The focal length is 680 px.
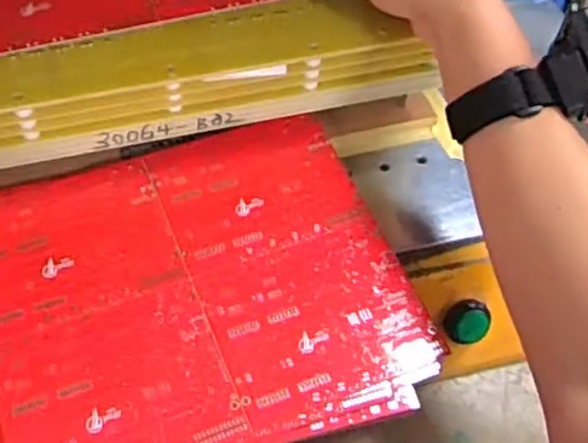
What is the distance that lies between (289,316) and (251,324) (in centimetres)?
2.5

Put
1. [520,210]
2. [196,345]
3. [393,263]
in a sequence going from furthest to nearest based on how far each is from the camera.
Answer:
1. [393,263]
2. [196,345]
3. [520,210]

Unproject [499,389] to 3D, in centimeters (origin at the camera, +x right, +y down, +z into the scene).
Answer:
(14.7, 12.1, 49.9)

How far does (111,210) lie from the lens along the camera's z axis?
0.447 meters

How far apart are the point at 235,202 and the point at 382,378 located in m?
0.150

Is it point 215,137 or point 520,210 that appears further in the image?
point 215,137

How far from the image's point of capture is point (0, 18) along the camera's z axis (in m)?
0.437

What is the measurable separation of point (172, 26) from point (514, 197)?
239 mm

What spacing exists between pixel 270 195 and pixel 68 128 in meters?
0.140

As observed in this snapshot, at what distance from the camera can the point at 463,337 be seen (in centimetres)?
47.3

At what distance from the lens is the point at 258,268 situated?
43.5 centimetres

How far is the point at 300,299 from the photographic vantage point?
42.6 cm

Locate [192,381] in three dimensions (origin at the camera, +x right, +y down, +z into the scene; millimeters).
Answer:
(-58, 93, 390)

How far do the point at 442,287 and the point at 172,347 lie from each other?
0.184 meters

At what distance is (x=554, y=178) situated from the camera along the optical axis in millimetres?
356

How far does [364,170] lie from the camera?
0.521 metres

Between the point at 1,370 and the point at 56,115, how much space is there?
0.159 meters

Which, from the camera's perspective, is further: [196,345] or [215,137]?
[215,137]

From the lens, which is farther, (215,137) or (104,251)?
(215,137)

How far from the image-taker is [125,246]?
43.4 cm

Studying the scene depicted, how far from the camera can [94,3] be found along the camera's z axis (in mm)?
449

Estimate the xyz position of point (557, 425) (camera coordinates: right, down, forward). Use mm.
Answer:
(133, 104, 354)

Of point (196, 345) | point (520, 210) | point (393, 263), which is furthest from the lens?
point (393, 263)
